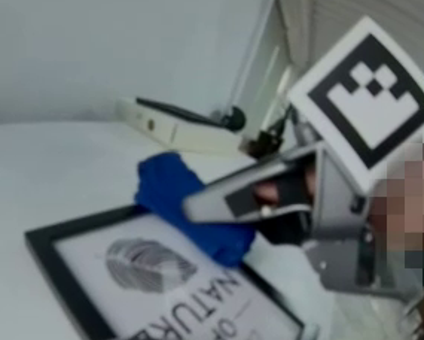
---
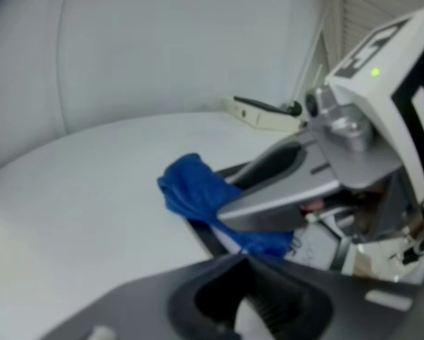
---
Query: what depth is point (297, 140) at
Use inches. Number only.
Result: 4.4
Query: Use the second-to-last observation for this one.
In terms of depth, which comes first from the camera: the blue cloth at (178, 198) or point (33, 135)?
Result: blue cloth at (178, 198)
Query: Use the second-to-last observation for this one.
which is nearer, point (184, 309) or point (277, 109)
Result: point (184, 309)
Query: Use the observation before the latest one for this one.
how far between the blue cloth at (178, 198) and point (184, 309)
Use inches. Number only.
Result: 3.9
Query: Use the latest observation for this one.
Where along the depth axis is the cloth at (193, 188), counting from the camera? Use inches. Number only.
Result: 5.2
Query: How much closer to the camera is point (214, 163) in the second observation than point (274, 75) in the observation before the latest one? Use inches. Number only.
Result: 125.0
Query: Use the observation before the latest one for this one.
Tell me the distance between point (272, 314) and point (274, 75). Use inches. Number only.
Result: 144.7
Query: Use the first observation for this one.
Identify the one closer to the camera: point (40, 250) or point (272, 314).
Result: point (40, 250)
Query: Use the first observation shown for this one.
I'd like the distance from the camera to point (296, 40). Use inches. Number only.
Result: 129.6
